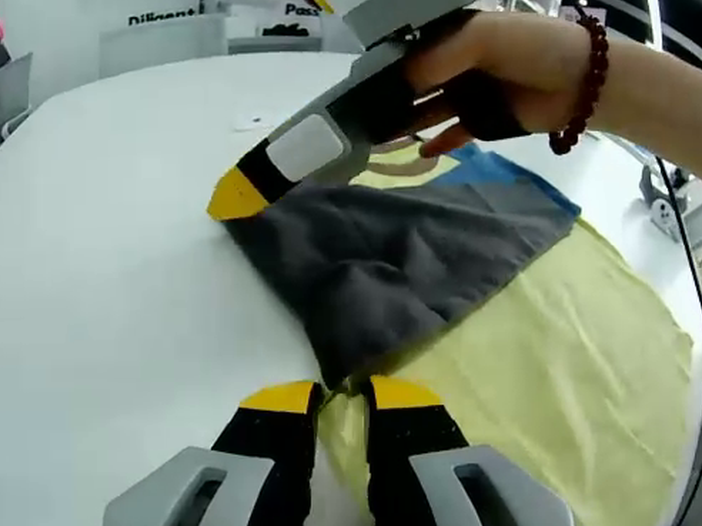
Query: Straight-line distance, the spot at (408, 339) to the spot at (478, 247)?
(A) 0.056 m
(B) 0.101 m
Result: (B)
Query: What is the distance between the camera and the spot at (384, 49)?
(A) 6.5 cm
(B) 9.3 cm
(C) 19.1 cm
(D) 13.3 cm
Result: (B)
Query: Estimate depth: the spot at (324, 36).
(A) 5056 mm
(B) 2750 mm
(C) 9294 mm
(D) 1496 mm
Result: (D)
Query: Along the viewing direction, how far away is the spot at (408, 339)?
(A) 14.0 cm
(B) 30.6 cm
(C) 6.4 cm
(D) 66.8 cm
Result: (A)
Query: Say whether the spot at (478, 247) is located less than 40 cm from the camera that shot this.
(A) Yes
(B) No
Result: (A)
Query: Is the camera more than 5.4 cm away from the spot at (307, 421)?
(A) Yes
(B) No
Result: (A)
